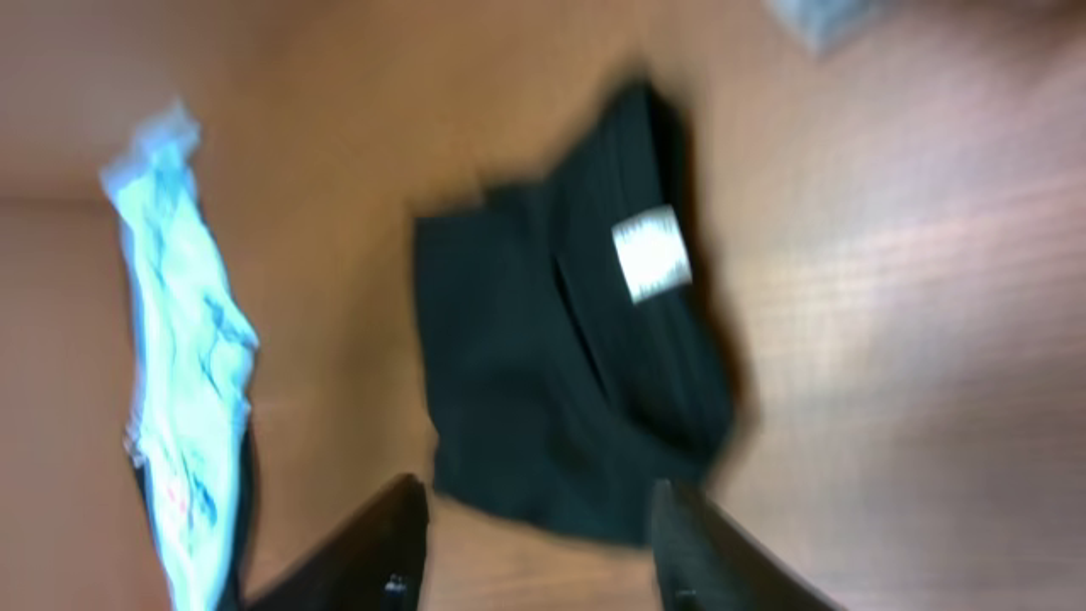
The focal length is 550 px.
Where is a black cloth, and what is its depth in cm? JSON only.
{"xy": [579, 397], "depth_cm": 31.0}
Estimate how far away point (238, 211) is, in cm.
62.6
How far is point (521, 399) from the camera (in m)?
0.34
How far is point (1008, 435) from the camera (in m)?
0.23
